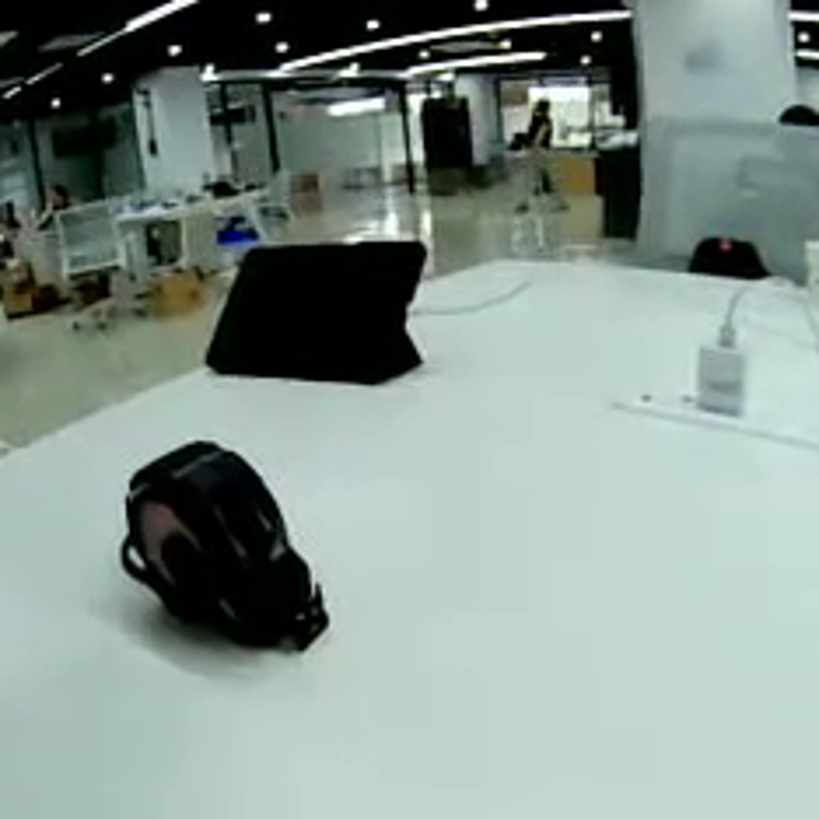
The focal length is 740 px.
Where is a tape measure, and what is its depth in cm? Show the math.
Position in the image: (218, 547)
Endpoints: (161, 460), (258, 646)
Apparent span = sqrt((258 - 161)^2 + (646 - 460)^2) = 210 px
Physical span ≈ 9.7 cm
Distance = focal length * physical span / apparent span = 740 * 9.7 / 210 = 34.2 cm
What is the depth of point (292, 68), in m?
4.93
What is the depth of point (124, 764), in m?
0.28
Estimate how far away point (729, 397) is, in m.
0.53
